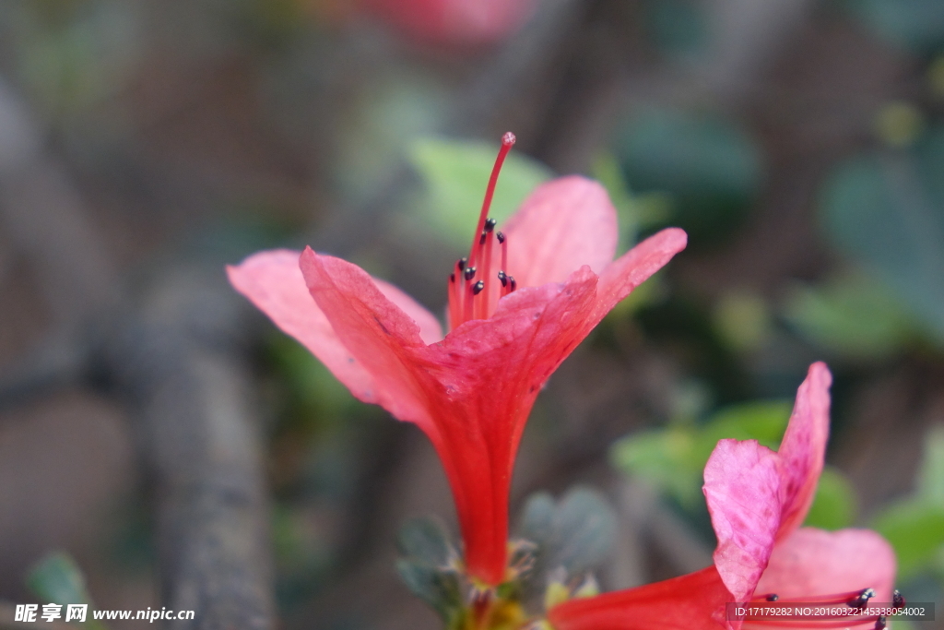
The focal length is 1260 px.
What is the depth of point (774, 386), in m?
0.21
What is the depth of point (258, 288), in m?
0.11
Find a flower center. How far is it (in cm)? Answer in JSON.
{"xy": [478, 262], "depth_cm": 11.8}
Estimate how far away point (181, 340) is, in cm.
19.1
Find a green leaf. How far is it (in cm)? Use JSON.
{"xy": [696, 445], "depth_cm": 15.8}
